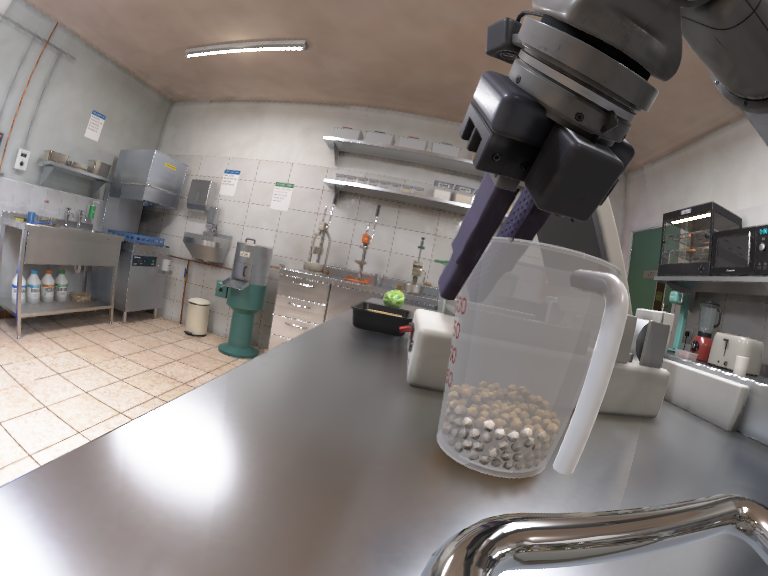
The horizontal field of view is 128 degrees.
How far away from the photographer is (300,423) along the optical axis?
230 mm

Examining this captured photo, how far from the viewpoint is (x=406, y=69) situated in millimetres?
2432

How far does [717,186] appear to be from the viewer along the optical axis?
5.477 ft

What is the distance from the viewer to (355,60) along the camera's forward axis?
2.41m

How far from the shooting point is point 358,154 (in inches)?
130.13

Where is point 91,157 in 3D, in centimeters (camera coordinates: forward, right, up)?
(248.9, -307.2, 137.0)

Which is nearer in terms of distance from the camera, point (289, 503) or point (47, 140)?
point (289, 503)

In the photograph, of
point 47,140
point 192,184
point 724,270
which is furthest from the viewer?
point 192,184

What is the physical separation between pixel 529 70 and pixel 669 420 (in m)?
0.49

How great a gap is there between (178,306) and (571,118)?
13.784 feet

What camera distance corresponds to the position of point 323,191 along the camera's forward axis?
333.9 centimetres

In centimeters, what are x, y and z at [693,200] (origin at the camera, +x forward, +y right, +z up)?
(197.4, 258.8, 73.2)

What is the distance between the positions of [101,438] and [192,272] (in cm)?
391.3

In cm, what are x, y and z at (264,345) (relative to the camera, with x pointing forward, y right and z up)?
(342.9, -125.8, -60.5)

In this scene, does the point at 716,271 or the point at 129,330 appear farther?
the point at 129,330

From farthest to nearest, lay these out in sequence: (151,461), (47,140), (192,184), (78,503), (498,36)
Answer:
(192,184) > (47,140) > (498,36) > (151,461) > (78,503)

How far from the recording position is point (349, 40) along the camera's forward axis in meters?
2.13

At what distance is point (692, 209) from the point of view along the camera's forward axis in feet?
5.36

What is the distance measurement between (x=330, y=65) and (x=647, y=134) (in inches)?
113.35

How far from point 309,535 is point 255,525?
0.02 meters

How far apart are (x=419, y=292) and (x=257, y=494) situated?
260.9cm

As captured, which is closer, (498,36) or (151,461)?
(151,461)

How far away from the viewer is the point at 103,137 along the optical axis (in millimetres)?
2564
